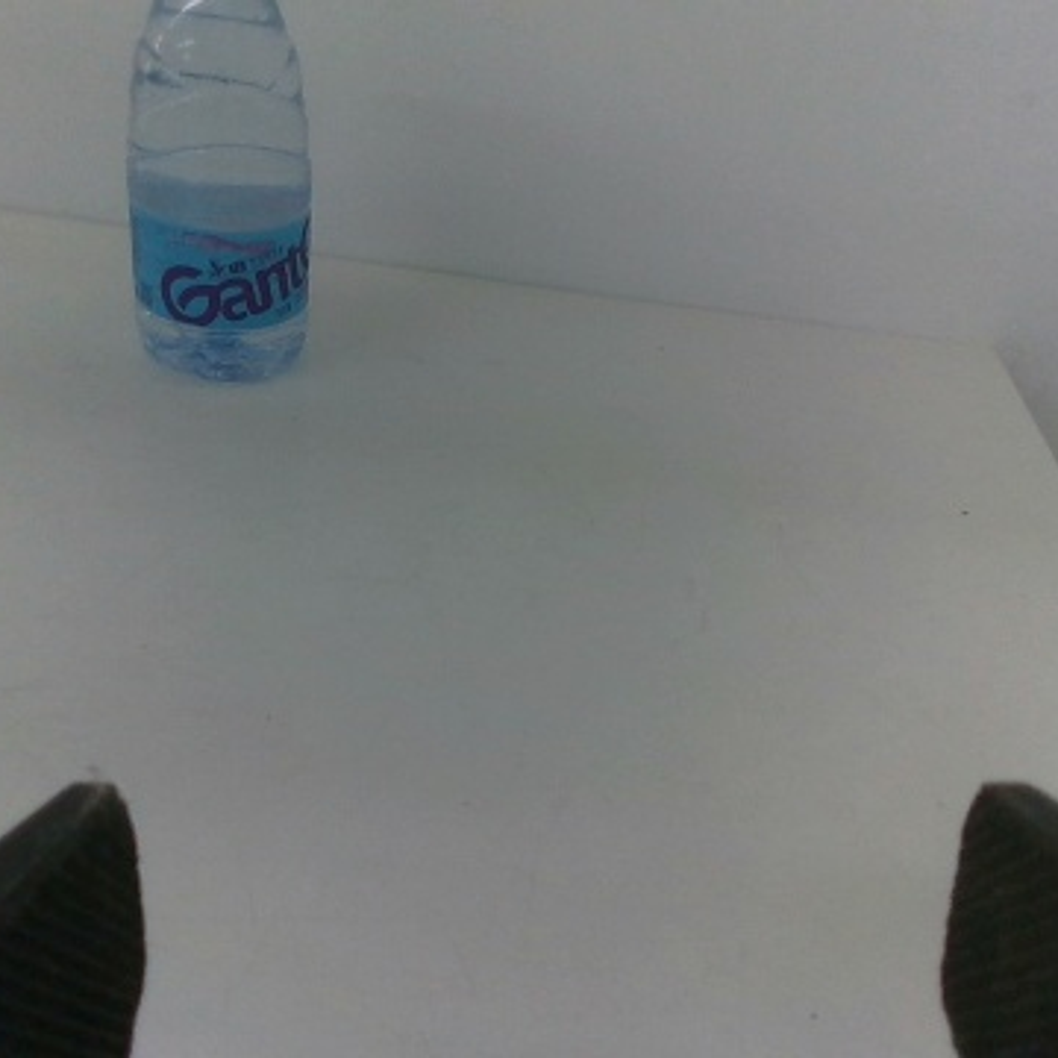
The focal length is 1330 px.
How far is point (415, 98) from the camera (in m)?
0.60
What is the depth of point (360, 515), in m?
0.45
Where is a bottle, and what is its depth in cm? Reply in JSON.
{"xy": [218, 107], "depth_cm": 46.0}
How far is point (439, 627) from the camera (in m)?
0.41
